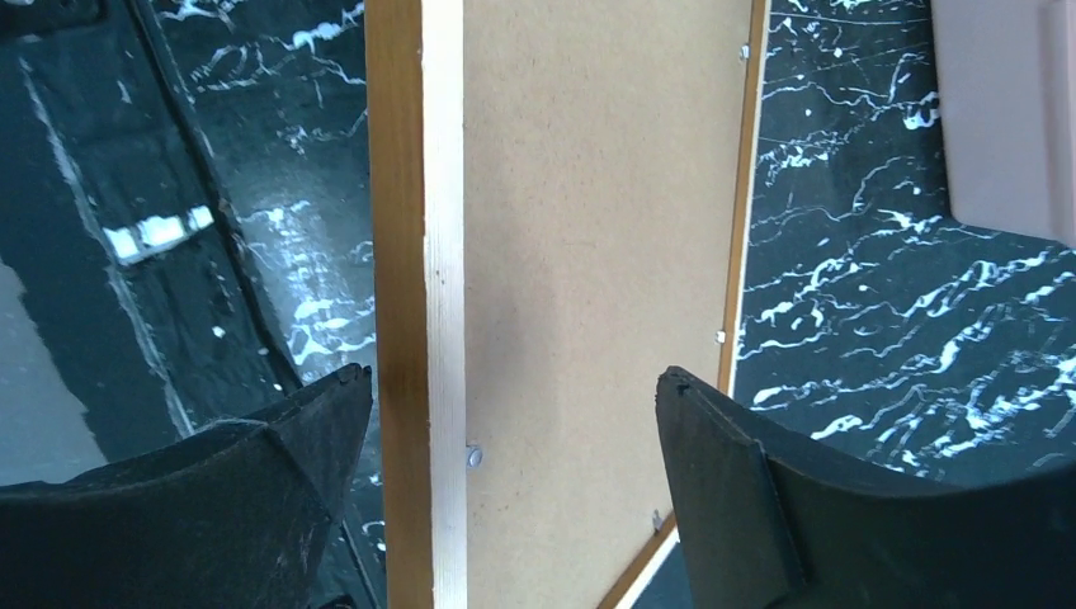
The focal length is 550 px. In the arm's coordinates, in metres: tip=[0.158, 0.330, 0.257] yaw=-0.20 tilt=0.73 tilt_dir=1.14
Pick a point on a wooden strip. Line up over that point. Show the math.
Wooden strip: pixel (401, 161)
Going straight down, the gripper lands at: (497, 353)
Offset right in the picture ≈ -0.026 m
Offset up in the picture ≈ 0.055 m
Picture right, in the arm's axes = (cos(yaw), sin(yaw)) = (cos(-0.20), sin(-0.20)) = (0.980, -0.199)
Picture up, in the arm's axes = (-sin(yaw), cos(yaw)) = (0.199, 0.980)
Move = offset right · picture right + offset up · picture up = -0.026 · (0.980, -0.199) + 0.055 · (0.199, 0.980) = (-0.015, 0.059) m
New position = tip + move = (0.158, 0.330) + (-0.015, 0.059) = (0.143, 0.389) m
Length of the move = √((-0.015)² + 0.059²) = 0.061 m
Lined up before the move (within 0.02 m)? 0.061 ≥ 0.02, so no
